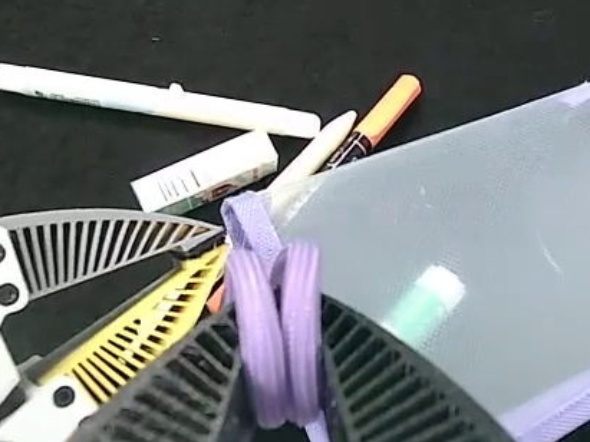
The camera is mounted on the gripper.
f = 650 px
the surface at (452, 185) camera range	0.278 m.
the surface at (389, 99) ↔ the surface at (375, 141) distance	0.021 m.
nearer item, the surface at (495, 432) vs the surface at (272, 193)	The surface at (495, 432).
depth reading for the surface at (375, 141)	0.285 m.
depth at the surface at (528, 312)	0.262 m.
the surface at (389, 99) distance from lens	0.289 m.
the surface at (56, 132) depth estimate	0.295 m.
